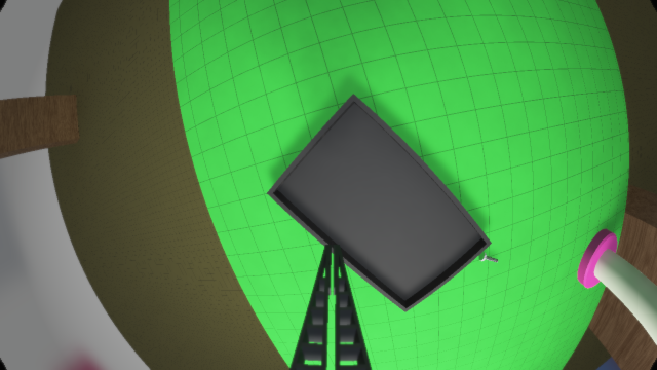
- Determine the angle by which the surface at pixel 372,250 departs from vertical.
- 90°
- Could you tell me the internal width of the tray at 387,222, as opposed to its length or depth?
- 4.0 inches
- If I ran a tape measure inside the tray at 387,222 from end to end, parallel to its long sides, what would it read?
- 6.8 inches
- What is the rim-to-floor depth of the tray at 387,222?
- 0.5 inches
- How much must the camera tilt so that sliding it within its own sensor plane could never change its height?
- 16°
